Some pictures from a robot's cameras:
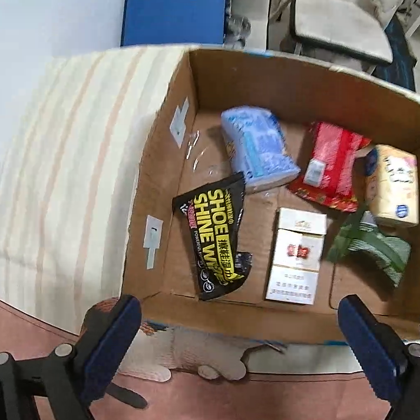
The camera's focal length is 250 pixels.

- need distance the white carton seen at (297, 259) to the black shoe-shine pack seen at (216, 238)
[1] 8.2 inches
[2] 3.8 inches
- [2] 3.8 inches
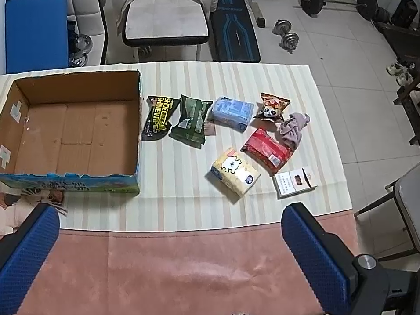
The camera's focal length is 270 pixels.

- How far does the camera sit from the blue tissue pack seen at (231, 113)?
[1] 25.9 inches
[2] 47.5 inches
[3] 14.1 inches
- [1] 25.9 inches
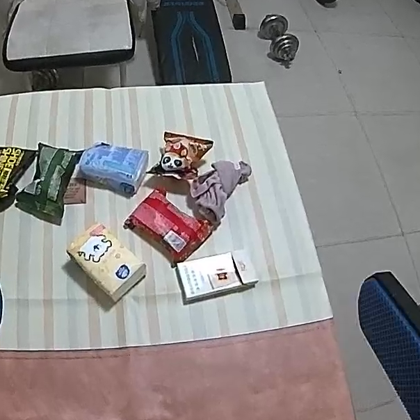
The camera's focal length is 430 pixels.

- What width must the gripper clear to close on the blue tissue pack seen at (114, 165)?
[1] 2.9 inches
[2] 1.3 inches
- [1] 2.9 inches
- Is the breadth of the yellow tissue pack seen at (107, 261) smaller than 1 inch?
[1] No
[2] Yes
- [1] No
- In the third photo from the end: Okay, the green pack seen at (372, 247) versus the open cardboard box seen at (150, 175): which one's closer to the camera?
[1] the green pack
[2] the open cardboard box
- [2] the open cardboard box
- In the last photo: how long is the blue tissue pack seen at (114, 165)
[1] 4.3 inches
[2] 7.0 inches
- [1] 4.3 inches
